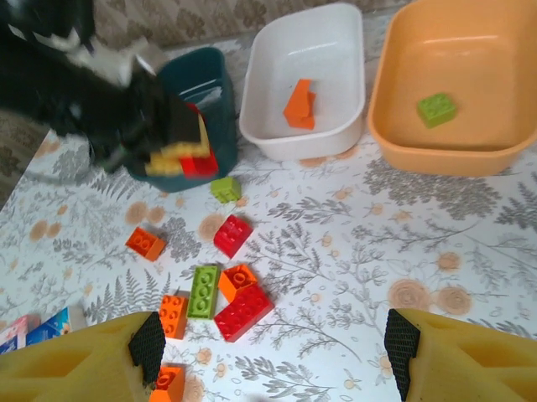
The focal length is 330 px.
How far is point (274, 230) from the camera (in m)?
0.418
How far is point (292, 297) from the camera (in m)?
0.372
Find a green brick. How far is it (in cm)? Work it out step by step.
Location: (225, 189)
Edge pixels: (211, 190), (241, 190)
Span in the image = 241 − 211 = 30 px
True span ≈ 4.1 cm
Depth = focal length × true span / span in the image = 330 × 4.1 / 30 = 45.1 cm
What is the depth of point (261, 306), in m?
0.358
